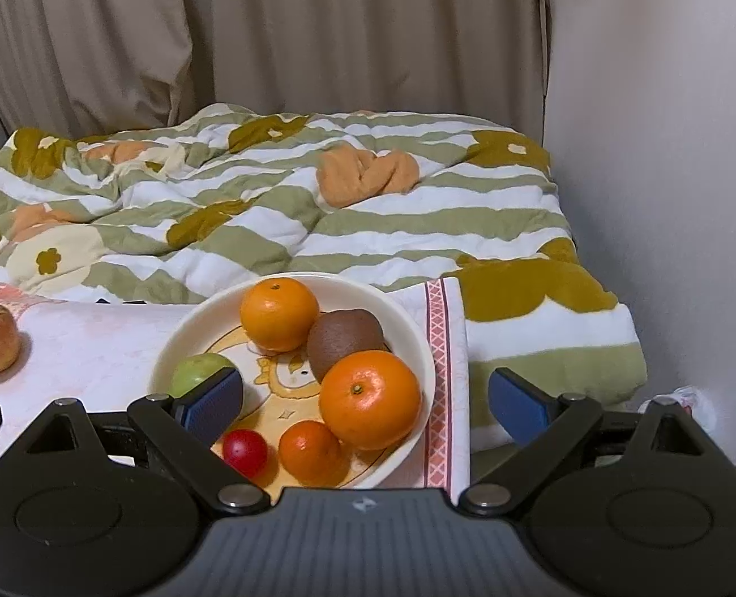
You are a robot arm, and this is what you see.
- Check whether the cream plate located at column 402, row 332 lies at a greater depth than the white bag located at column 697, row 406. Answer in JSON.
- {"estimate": false}
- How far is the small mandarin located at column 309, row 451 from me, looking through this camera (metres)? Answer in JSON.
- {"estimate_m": 0.225}
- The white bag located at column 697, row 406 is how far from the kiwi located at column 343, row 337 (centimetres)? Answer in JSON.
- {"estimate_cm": 57.0}
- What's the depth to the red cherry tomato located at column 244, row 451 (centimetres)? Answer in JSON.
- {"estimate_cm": 23.2}
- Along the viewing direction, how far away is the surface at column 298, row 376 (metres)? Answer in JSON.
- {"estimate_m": 0.300}
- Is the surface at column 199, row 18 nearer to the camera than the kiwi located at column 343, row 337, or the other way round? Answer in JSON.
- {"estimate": "kiwi located at column 343, row 337"}
